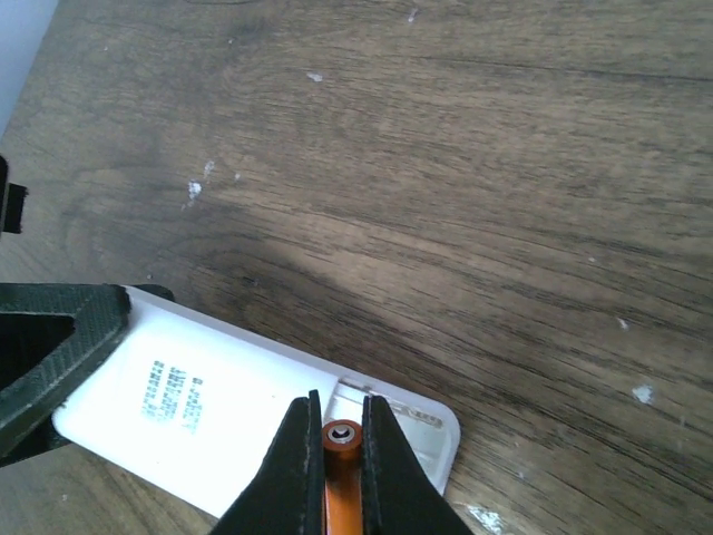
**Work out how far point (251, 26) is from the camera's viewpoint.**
23.6 centimeters

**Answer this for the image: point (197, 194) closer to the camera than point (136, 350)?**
No

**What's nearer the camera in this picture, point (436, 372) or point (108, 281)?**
Point (436, 372)

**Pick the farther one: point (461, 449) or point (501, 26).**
Point (501, 26)

